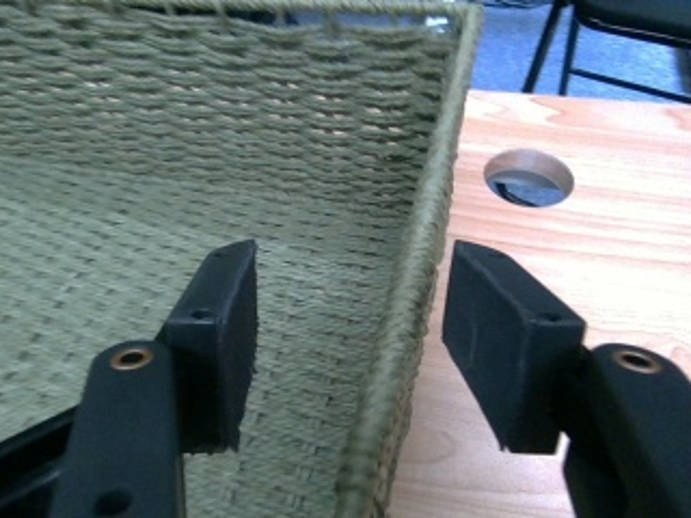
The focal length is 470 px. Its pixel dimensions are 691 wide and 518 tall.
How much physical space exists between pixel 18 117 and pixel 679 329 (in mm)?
389

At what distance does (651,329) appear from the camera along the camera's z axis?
0.221 m

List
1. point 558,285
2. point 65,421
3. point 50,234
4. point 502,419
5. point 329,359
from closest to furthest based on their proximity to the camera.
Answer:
1. point 65,421
2. point 502,419
3. point 329,359
4. point 558,285
5. point 50,234

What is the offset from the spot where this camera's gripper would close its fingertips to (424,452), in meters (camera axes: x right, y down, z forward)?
(0.032, 0.071, 0.079)

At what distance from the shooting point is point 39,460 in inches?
2.45

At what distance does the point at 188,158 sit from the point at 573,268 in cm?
22.4

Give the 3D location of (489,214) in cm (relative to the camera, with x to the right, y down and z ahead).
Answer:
(7.9, -2.5, 26.7)

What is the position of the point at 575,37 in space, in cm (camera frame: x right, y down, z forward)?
(49.2, -47.7, 104.8)

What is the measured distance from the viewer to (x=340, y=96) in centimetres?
23.3

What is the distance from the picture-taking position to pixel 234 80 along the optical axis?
0.241 meters

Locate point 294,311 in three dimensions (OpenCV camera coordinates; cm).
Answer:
(-2.6, 2.6, 23.3)

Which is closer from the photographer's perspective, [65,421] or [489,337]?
[65,421]

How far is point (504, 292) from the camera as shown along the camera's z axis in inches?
3.33

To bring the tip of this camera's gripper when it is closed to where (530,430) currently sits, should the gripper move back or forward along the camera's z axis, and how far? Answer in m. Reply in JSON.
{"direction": "back", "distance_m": 0.031}

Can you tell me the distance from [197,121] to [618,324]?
23.9 centimetres

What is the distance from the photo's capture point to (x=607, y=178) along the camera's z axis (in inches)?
11.05

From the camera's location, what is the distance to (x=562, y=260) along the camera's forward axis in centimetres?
24.7

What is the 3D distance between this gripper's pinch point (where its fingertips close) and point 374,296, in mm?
125

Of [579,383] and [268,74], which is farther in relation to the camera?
[268,74]

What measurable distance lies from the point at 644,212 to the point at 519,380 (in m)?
0.230

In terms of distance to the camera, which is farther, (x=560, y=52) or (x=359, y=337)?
(x=560, y=52)

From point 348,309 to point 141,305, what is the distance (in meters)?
0.108

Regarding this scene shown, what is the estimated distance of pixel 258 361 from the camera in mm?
218

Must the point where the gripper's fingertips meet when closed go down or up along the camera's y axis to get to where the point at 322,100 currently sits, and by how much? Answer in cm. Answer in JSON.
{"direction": "up", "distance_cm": 8.7}

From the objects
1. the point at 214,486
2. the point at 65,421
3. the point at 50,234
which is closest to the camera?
the point at 65,421

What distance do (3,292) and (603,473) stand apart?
289mm

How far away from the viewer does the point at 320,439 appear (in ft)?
0.639
